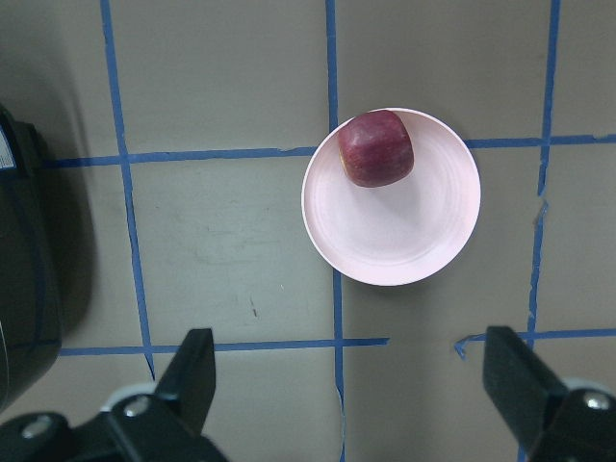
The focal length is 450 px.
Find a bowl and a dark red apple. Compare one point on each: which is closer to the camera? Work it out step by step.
Bowl: pixel (390, 235), depth ≈ 52.8 cm
Dark red apple: pixel (377, 158), depth ≈ 43.5 cm
Compare the depths: 43.5 < 52.8
Answer: dark red apple
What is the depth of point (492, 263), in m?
0.542
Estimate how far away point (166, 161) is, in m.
0.514
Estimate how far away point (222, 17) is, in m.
0.482
